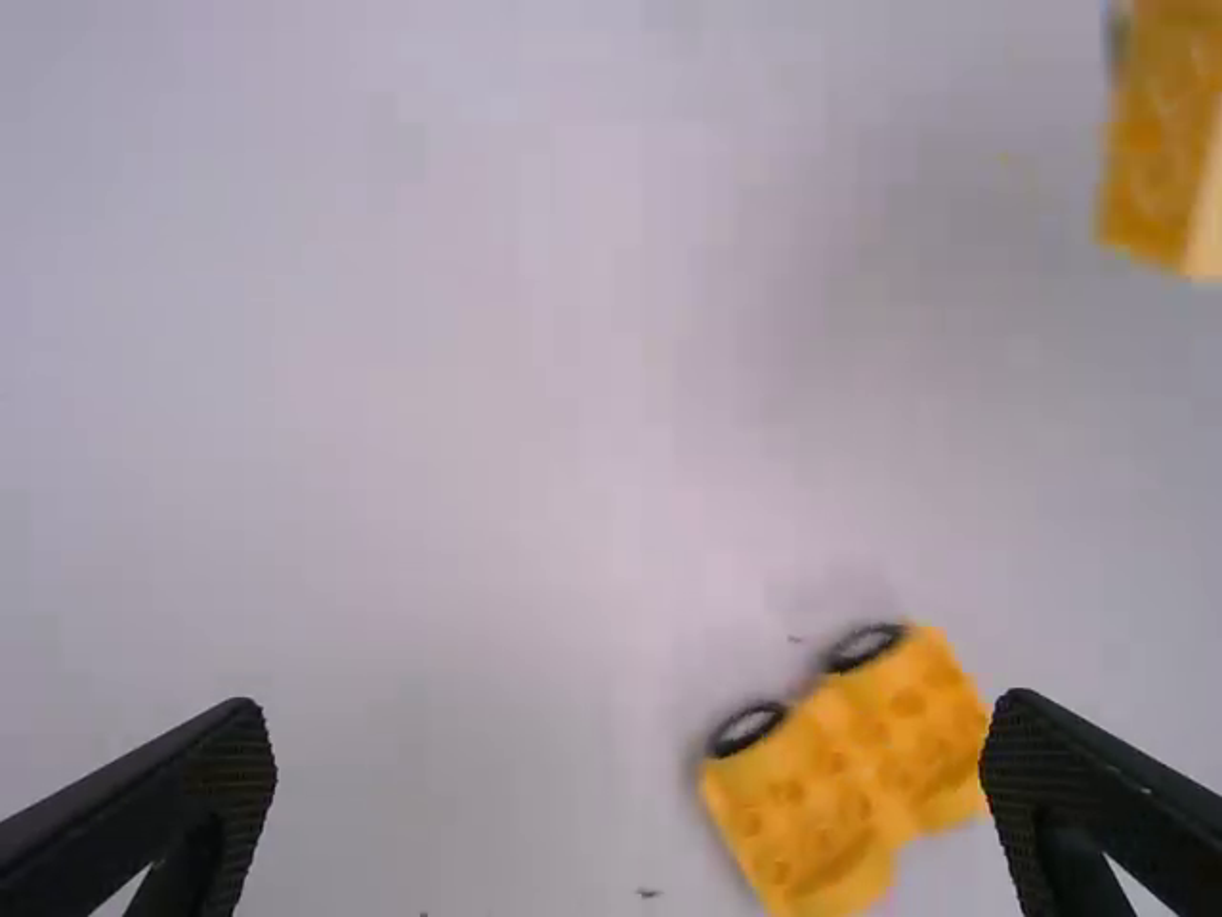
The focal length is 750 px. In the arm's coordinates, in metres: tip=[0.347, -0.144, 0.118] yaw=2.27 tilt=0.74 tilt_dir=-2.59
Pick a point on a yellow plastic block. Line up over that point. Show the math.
Yellow plastic block: pixel (821, 784)
Where the gripper would land: (567, 700)
Error right in the image ≈ 0.077 m
Error up in the image ≈ -0.025 m
Image right, in the arm's axes = (cos(yaw), sin(yaw)) = (cos(2.27), sin(2.27)) = (-0.644, 0.765)
Image up, in the arm's axes = (-sin(yaw), cos(yaw)) = (-0.765, -0.644)
Move = error right × image right + error up × image up = 0.077 × (-0.644, 0.765) + (-0.025) × (-0.765, -0.644) = (-0.030, 0.075) m
Goal = tip + move = (0.347, -0.144) + (-0.030, 0.075) = (0.317, -0.069) m
Distance to move = √((-0.030)² + 0.075²) = 0.081 m
Lined up before moving (within 0.02 m)? 0.081 ≥ 0.02, so no
